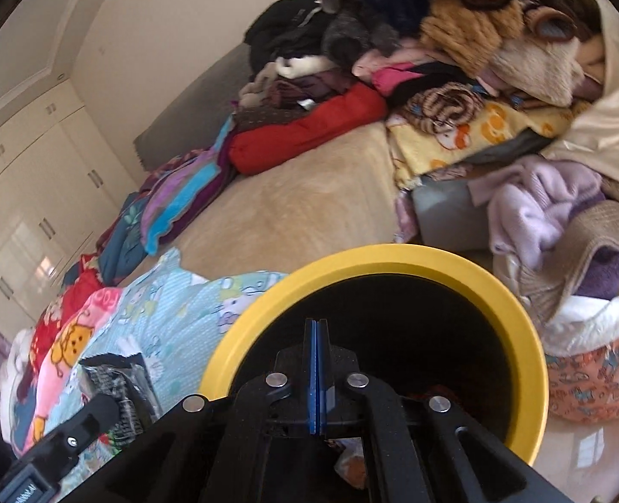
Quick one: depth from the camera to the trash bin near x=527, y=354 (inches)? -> 4 in
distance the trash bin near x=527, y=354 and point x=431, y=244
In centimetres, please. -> 65 cm
